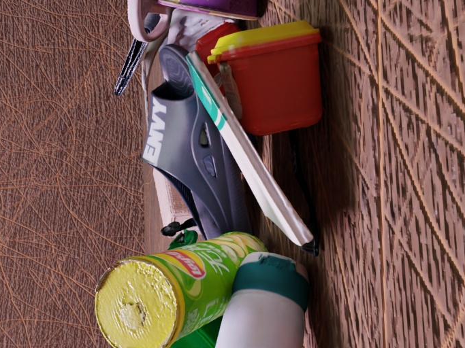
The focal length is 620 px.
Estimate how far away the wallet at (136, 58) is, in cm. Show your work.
Edges: (154, 13), (114, 95)
True size ≈ 12.0 cm
Size in the image = √((154 - 114)² + (95 - 13)²) = 91 px
Distance from the camera = focal length × true size / size in the image = 620 × 12.0 / 91 = 81.8 cm
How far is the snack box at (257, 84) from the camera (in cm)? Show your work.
Edges: (265, 26), (265, 135)
True size ≈ 8.5 cm
Size in the image = 135 - 26 = 109 px
Distance from the camera = focal length × true size / size in the image = 620 × 8.5 / 109 = 48.3 cm
